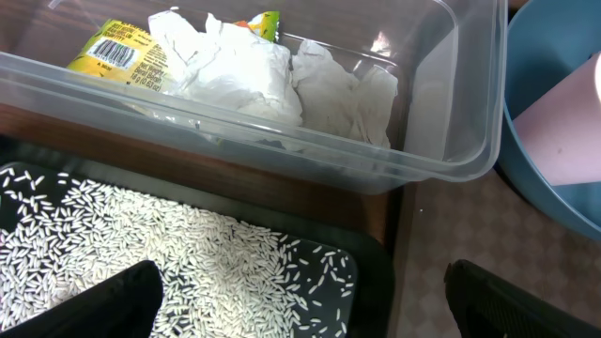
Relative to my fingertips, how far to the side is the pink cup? 14.9 cm to the right.
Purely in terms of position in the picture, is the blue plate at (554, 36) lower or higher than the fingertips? Higher.
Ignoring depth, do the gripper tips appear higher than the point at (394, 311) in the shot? Yes.
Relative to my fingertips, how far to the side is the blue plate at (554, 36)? 21.1 cm to the right.
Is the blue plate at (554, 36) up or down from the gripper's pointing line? Up.
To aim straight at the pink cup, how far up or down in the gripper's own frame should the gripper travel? 1.8 cm up.
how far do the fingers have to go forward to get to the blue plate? Approx. 20.6 cm.
